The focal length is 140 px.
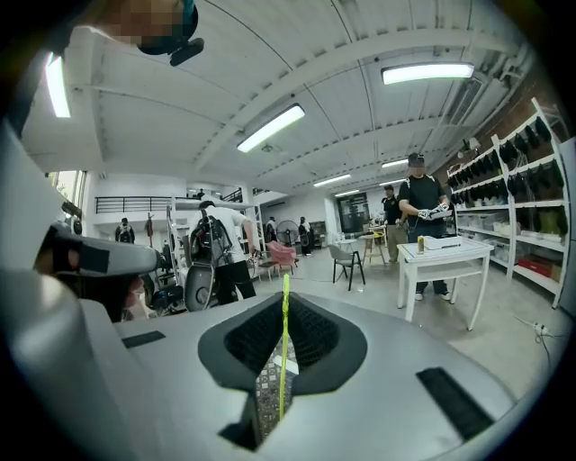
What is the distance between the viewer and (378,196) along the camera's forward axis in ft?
16.00

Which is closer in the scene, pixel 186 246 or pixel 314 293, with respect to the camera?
pixel 186 246

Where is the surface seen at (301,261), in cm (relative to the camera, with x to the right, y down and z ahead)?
(36.0, 110.0, 431.4)

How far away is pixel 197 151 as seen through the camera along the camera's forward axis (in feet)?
7.21

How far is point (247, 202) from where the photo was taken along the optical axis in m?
3.74

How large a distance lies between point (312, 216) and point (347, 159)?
7.477 feet

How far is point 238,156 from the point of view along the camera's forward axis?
2.71m

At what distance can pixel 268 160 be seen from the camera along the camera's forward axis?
10.305 ft

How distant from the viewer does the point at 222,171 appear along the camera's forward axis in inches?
123.52

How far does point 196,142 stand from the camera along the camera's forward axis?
1.94 m

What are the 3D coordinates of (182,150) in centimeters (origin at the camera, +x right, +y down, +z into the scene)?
(-207.4, -148.0, 200.9)

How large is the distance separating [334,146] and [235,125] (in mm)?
2165

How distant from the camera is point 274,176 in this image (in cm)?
411.4

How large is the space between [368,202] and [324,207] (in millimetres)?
1931

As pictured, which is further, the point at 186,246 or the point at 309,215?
the point at 309,215

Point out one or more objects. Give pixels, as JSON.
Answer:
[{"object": "stick", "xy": [284, 351]}]

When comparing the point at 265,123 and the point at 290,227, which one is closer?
the point at 265,123

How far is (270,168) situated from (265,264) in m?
2.53
